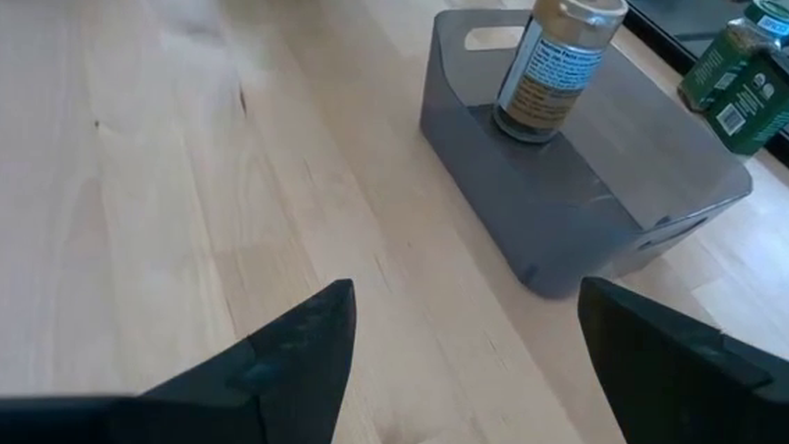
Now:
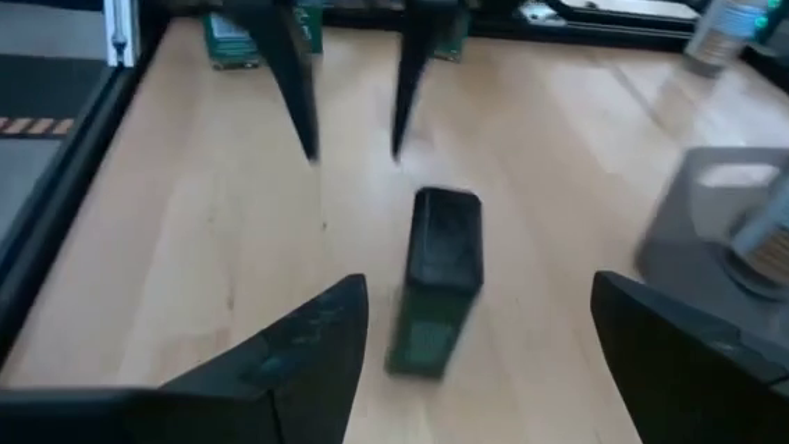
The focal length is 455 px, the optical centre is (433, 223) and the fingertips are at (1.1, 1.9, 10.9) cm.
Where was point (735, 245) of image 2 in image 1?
[501, 103]
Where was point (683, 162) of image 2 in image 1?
[438, 26]
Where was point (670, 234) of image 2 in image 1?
[439, 100]
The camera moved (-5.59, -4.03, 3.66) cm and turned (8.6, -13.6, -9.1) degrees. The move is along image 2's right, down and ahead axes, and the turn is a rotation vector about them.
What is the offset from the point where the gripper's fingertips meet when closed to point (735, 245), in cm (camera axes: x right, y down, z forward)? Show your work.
Match in image 1: (501, 103)
Lens distortion: small
With the camera's turn undone = (501, 103) rotated by (-8.6, 13.6, 9.1) degrees = (628, 189)
Disparity in x = 628 - 735 = -107 px
Pixels from centre = 628 - 433 = 195 px
Depth = (focal length * move right - pixels from centre * move ahead) / disparity = (455 * (-5.59) - 195 * 3.66) / (-107) = (-2543.45 - 713.7) / (-107) = -3257.15 / (-107) = 30.4 cm
Right of the camera ≈ 20.4 cm
Down from the camera ≈ 1.5 cm
Offset = (right, down, depth) - fingertips = (20.4, 1.5, 30.4) - (1.1, 1.9, 10.9) = (19.3, -0.4, 19.5) cm
Is that point where the fingertips would close? no
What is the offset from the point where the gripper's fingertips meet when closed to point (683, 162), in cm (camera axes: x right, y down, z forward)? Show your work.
Match in image 1: (438, 26)
Lens distortion: small
With the camera's turn undone = (438, 26) rotated by (-8.6, 13.6, 9.1) degrees = (571, 109)
Disparity in x = 571 - 683 = -112 px
Pixels from centre = 571 - 433 = 138 px
Depth = (focal length * move right - pixels from centre * move ahead) / disparity = (455 * (-5.59) - 138 * 3.66) / (-112) = (-2543.45 - 505.08) / (-112) = -3048.53 / (-112) = 27.2 cm
Right of the camera ≈ 15.2 cm
Down from the camera ≈ -3.7 cm
Offset = (right, down, depth) - fingertips = (15.2, -3.7, 27.2) - (1.1, 1.9, 10.9) = (14.1, -5.6, 16.3) cm
Is that point where the fingertips would close? no
